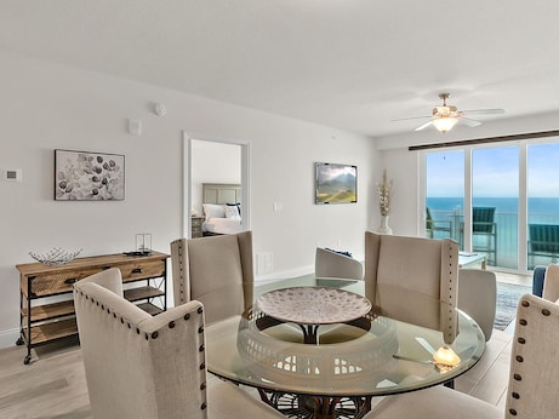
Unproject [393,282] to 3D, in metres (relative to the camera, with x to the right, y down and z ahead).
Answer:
(0.76, 0.49, 2.37)

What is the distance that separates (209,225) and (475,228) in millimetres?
4775

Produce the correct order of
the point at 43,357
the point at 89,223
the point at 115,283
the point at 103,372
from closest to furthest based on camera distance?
the point at 103,372 < the point at 115,283 < the point at 43,357 < the point at 89,223

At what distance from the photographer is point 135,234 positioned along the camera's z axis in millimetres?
3565

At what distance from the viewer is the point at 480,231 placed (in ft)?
19.4

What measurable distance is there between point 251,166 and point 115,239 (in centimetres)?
190

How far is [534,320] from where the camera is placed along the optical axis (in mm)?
854

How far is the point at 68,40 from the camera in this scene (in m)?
2.63

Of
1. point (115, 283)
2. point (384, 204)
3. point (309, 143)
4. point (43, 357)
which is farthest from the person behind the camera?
point (384, 204)

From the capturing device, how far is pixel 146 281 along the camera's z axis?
375 cm

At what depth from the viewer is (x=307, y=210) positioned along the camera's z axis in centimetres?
543

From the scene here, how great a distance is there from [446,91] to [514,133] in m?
2.15

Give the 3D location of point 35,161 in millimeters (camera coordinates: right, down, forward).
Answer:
(-2062, -407, 3001)

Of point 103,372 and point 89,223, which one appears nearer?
point 103,372

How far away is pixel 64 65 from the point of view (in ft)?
10.2

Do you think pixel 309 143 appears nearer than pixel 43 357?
No

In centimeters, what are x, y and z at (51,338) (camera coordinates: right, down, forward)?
(-172, 97, 270)

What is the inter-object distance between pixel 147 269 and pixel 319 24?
2488 mm

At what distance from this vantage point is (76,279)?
2.85m

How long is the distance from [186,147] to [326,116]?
2165mm

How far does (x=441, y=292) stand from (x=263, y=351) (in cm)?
122

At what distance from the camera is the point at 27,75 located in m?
2.94

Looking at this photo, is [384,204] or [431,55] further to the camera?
[384,204]
